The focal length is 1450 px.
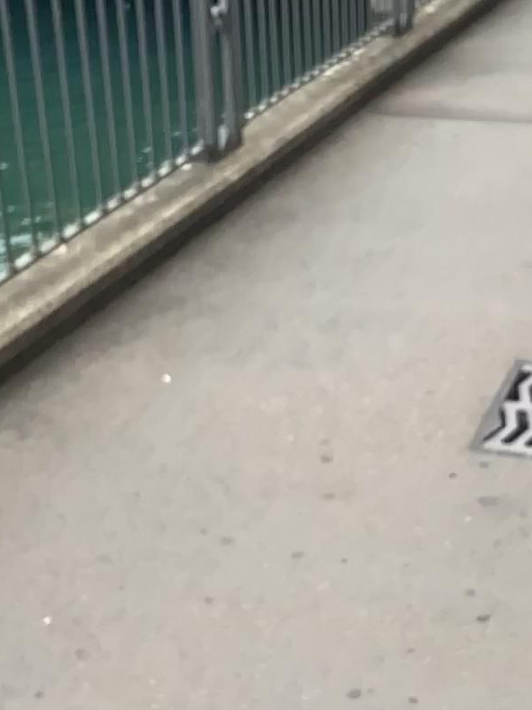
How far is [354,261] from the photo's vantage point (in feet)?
15.1

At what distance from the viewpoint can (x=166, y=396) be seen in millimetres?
3721

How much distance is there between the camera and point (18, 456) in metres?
3.42

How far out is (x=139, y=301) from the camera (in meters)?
4.37

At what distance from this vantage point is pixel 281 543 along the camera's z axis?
2.99m

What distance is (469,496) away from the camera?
124 inches

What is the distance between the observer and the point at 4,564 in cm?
296

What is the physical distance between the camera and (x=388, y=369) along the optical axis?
3.82 metres

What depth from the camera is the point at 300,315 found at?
420cm
